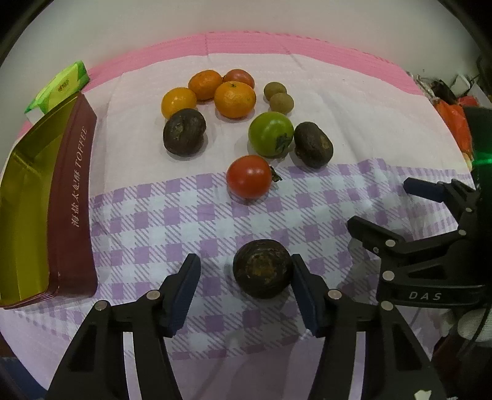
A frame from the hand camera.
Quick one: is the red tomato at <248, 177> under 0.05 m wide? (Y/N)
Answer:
Y
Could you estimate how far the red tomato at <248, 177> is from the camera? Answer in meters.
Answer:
0.121 m
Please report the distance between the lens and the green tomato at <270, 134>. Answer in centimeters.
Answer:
13.0 cm
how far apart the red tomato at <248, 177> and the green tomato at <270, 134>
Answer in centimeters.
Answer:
3.9 cm
